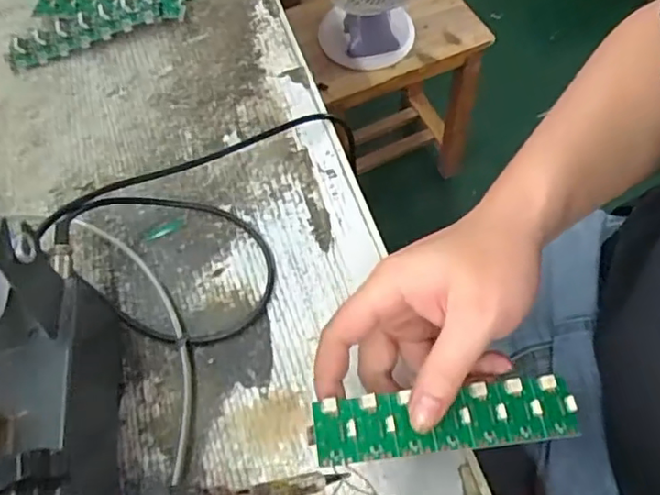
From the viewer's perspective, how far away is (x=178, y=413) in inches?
13.93

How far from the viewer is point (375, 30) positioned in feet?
2.849

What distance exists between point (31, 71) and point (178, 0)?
139mm

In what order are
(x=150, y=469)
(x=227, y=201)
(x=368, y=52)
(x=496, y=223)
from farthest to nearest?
(x=368, y=52) → (x=227, y=201) → (x=150, y=469) → (x=496, y=223)

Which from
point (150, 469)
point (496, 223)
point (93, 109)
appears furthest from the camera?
point (93, 109)

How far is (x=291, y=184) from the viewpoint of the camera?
1.381ft

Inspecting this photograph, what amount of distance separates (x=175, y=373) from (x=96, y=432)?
0.054 meters

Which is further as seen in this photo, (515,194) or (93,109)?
(93,109)

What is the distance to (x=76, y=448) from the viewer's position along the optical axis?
0.343 m

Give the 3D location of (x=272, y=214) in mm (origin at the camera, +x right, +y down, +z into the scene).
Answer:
(-41, -24, 411)

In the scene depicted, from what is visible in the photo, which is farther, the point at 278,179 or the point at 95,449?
the point at 278,179

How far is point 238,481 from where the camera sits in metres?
0.335

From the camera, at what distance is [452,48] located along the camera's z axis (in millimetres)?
889

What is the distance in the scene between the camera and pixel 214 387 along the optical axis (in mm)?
359

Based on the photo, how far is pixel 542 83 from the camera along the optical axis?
53.45 inches

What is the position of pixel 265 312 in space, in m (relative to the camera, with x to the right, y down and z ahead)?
(-0.042, 0.041, 0.379)

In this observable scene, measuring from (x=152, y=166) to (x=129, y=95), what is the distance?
78 millimetres

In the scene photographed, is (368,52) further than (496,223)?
Yes

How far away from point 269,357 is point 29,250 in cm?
15.2

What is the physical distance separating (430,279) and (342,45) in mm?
665

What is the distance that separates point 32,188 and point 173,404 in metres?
0.205

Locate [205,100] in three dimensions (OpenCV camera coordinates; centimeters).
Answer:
(-10.0, -11.9, 46.1)

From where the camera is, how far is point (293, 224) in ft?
1.330
